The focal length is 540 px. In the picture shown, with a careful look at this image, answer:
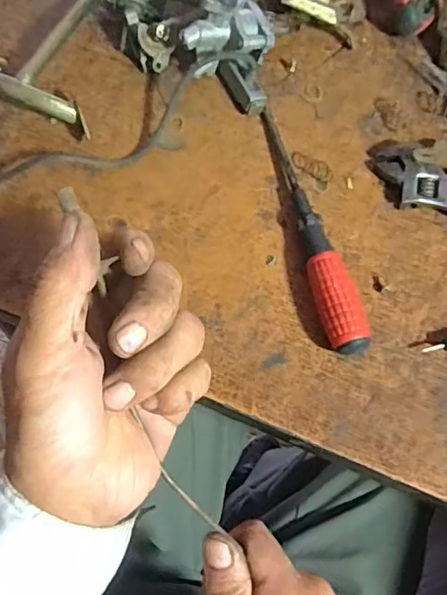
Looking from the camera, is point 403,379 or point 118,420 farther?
point 403,379

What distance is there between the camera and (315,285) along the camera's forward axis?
307 mm

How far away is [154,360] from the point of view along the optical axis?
223mm

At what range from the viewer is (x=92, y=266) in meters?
0.220

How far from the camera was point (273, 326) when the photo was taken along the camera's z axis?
0.312 m

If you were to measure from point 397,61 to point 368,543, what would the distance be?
41.4cm

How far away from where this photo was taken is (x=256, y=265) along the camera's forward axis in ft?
1.073

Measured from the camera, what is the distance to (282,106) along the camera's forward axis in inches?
14.59

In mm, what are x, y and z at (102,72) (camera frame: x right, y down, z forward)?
(-81, -141, 371)

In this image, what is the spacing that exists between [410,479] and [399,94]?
24.6 centimetres

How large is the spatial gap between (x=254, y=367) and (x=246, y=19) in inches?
8.21

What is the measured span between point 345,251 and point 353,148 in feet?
0.236

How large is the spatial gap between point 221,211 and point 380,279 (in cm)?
10.3

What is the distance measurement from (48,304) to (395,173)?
0.233 meters

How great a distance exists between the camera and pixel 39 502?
0.211m

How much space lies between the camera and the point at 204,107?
1.202ft

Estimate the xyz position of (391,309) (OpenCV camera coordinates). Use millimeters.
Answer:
(96, 11, 323)

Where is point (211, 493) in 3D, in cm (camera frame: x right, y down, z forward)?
(-1.4, 20.8, 53.5)

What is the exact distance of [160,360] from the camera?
0.734ft
